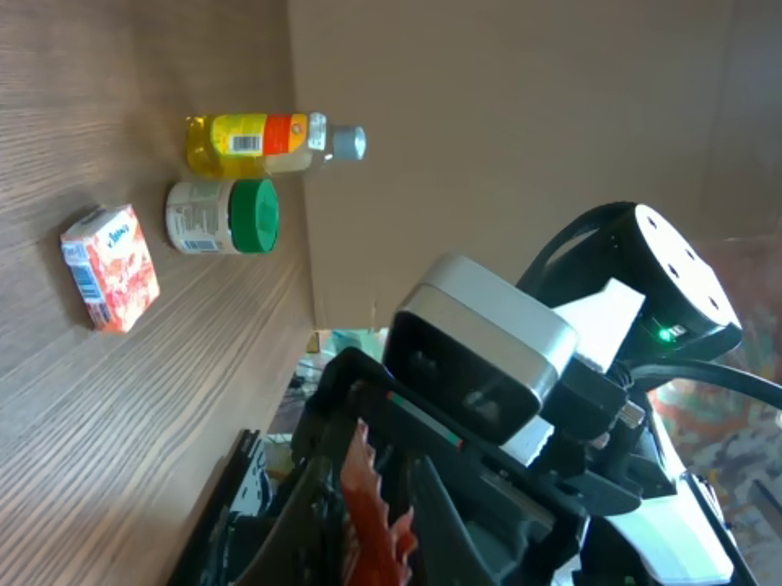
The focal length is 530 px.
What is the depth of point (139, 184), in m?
0.411
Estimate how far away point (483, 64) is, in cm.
78.1
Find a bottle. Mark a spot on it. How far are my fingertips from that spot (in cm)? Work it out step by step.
Where the fingertips would meet: pixel (365, 481), depth: about 9.5 cm
Bottle: pixel (241, 145), depth: about 48.2 cm
Forward = object depth - fingertip depth = 48.2 - 9.5 = 38.7 cm
Right of the fingertips: about -11.7 cm
Down from the fingertips: about -17.0 cm
Total distance = sqrt(forward^2 + right^2 + down^2) = sqrt(38.7^2 + (-11.7)^2 + (-17.0)^2) = 43.9 cm
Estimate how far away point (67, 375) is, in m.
0.334
